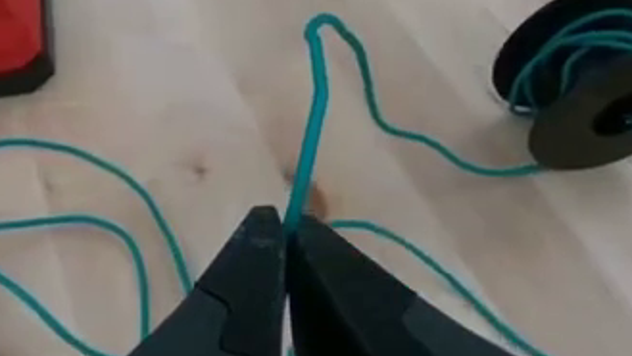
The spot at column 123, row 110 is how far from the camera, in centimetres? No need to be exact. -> Approx. 25 centimetres.
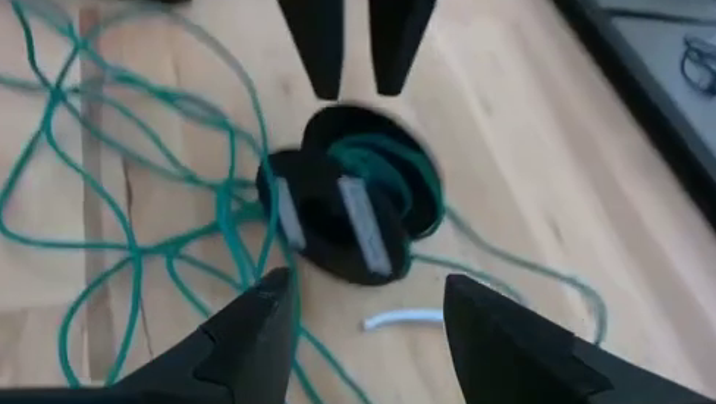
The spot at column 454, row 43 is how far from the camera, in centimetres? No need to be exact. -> Approx. 33 centimetres.
